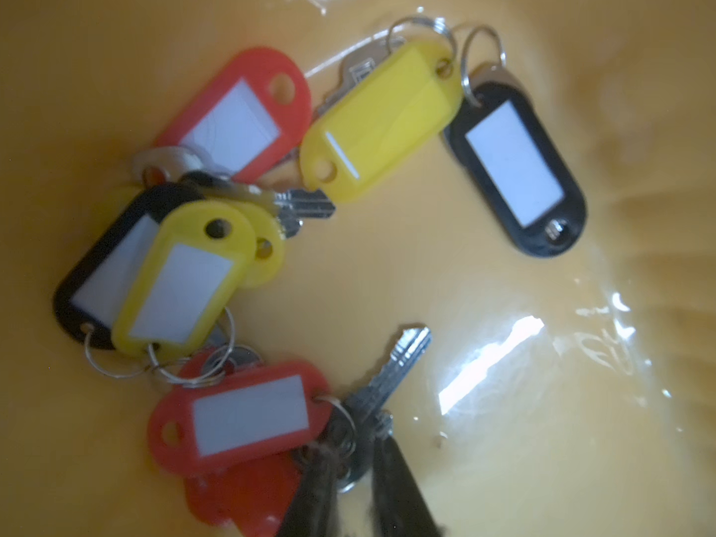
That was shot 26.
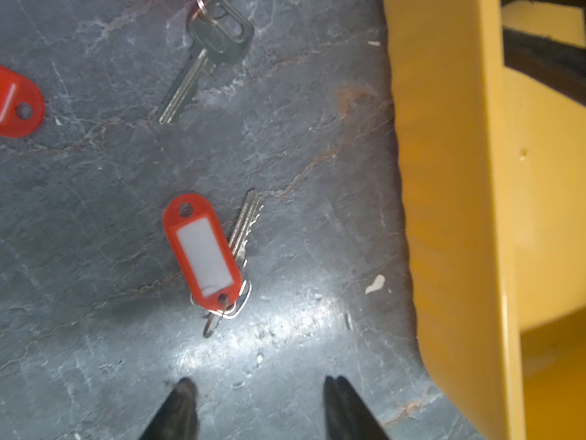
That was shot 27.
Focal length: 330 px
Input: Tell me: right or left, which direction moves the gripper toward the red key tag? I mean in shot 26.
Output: left
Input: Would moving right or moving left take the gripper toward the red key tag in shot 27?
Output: left
